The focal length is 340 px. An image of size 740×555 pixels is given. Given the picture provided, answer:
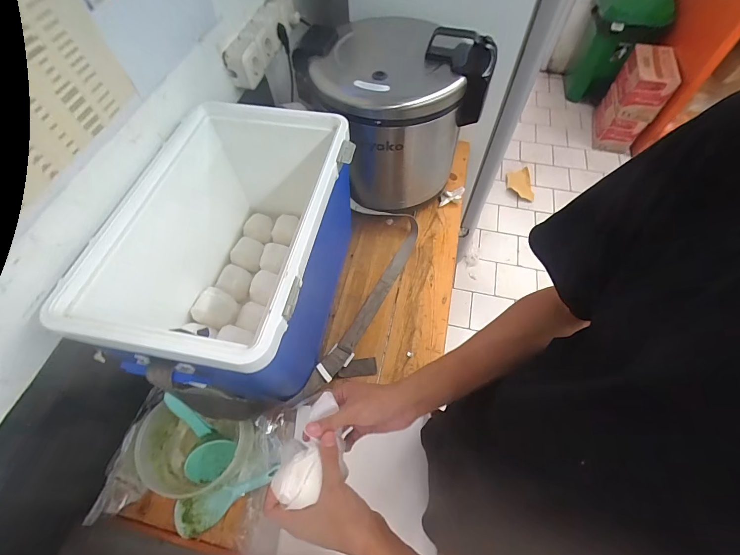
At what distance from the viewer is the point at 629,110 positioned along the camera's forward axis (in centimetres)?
182.0

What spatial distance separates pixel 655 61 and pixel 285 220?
2108mm

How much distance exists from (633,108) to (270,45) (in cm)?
193.3

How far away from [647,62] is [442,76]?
5.469 ft

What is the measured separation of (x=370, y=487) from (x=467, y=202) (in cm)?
95.9

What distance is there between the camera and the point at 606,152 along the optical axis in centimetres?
206.1

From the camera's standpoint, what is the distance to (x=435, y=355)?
765 millimetres

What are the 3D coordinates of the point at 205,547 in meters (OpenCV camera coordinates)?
(-0.278, 0.455, 0.579)

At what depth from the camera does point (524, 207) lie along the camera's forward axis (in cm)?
188.2

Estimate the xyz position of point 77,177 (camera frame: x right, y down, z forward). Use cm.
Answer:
(-42.0, -14.4, 49.3)

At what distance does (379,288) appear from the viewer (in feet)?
2.766

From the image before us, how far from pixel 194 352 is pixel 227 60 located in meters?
0.667

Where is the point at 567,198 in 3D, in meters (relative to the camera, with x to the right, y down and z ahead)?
(1.132, -0.452, 1.966)

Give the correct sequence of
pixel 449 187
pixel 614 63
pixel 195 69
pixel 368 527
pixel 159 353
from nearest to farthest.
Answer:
pixel 368 527 < pixel 159 353 < pixel 195 69 < pixel 449 187 < pixel 614 63

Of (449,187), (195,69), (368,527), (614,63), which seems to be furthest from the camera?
(614,63)

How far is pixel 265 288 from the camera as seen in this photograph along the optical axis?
0.756m

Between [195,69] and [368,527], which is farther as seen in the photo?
[195,69]

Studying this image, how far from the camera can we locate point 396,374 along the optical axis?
743 millimetres

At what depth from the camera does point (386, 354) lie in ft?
2.511

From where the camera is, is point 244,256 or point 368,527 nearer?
point 368,527

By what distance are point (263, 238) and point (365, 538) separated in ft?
2.144

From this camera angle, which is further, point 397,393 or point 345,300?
point 345,300

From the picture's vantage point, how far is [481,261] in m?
1.684
